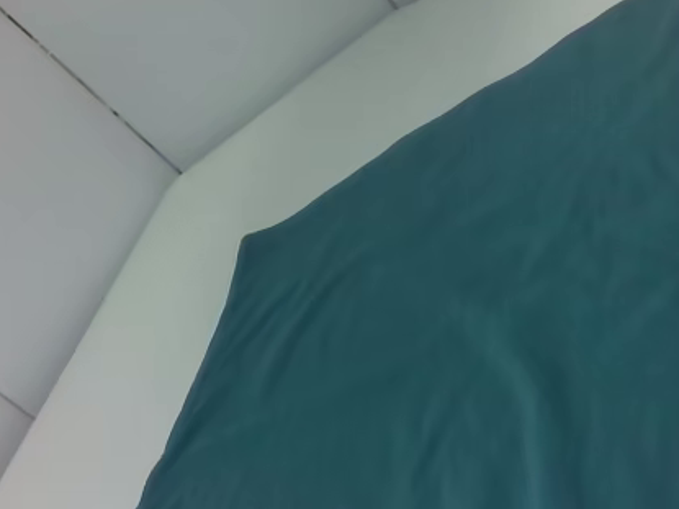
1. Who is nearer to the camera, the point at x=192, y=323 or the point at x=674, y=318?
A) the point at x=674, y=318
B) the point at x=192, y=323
A
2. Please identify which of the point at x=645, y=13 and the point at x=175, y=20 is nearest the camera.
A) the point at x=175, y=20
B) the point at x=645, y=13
B
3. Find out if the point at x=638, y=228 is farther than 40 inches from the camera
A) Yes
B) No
B
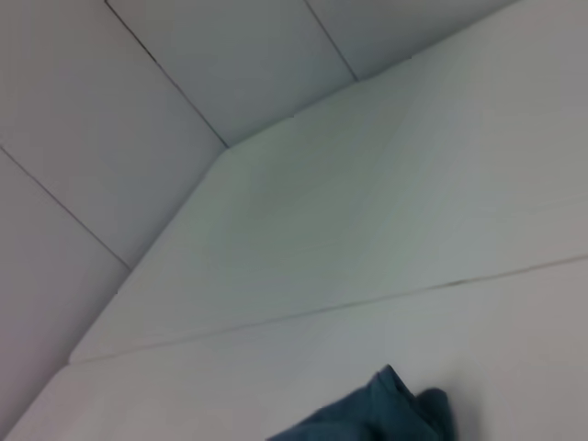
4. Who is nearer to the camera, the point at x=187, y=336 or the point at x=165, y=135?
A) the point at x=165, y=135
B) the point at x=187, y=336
B
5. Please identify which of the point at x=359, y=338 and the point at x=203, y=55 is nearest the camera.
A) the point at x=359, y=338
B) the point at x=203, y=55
A
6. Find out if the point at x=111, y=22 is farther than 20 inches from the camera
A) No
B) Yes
B
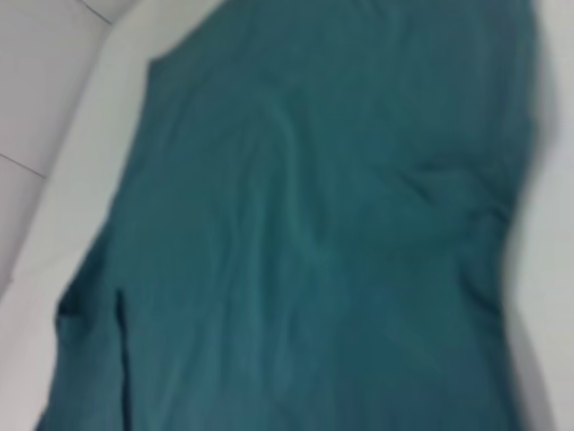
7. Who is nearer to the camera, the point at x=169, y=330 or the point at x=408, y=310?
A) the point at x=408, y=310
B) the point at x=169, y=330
A
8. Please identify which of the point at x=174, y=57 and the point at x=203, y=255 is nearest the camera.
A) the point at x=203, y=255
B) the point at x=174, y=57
A
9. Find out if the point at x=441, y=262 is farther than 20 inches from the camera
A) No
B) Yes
A
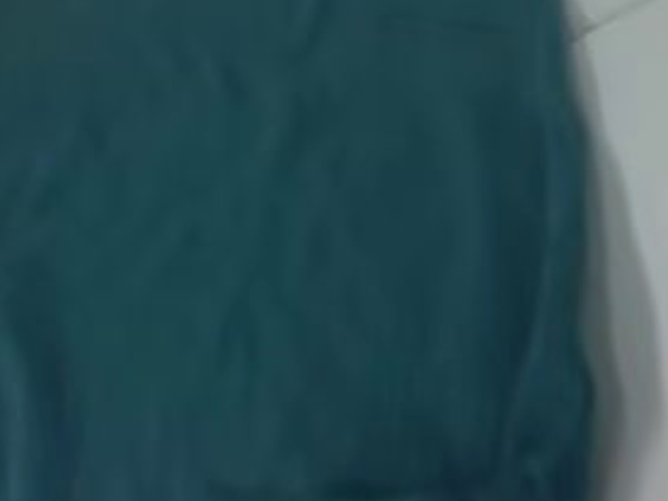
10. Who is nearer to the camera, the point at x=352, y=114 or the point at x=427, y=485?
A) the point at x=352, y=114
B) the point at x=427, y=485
B
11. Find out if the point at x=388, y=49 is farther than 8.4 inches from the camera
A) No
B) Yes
B
